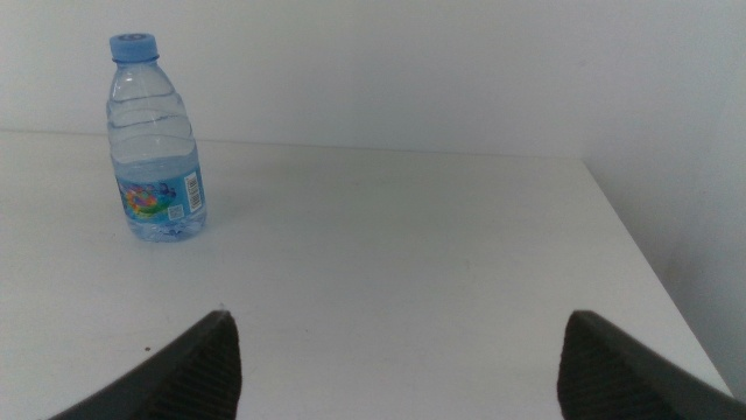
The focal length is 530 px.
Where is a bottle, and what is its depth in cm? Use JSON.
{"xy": [152, 139], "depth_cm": 40.3}
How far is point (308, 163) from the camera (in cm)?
59.4
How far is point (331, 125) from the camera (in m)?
0.62
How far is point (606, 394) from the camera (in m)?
0.10
